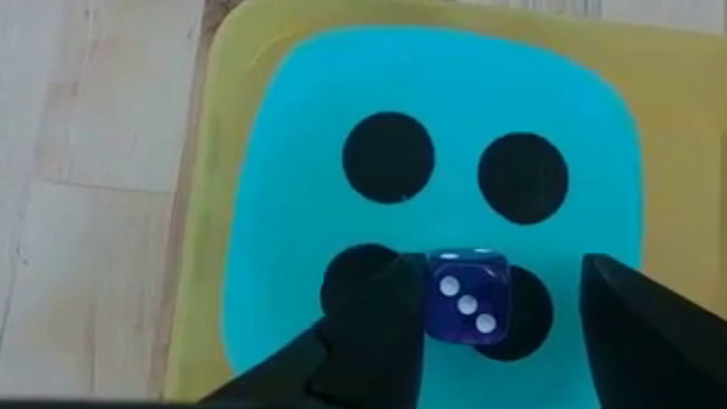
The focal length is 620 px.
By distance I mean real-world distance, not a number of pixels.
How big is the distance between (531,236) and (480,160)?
0.67 inches

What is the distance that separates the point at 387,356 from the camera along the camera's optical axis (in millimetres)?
72

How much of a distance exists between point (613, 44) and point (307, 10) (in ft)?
0.226

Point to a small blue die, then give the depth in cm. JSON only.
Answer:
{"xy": [465, 299], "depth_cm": 10.1}

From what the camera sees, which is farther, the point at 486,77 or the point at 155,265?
the point at 155,265

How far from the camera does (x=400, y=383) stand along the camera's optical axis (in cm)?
8.1

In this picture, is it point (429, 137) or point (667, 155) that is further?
point (667, 155)

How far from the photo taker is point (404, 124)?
0.116m

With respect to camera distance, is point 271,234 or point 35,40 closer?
point 271,234

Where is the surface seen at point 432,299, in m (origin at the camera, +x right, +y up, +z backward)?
(0.012, -0.016, -0.102)

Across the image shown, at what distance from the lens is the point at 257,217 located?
0.387 feet

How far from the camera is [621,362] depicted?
0.272 ft

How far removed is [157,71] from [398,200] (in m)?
0.122

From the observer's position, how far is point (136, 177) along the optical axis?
20.2cm

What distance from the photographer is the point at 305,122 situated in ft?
0.388

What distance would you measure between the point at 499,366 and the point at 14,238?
159 mm

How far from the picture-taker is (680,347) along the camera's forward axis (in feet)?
0.218

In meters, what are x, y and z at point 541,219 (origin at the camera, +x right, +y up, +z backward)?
(0.033, -0.003, -0.113)

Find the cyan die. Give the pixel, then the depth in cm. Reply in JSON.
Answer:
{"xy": [429, 215], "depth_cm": 11.4}
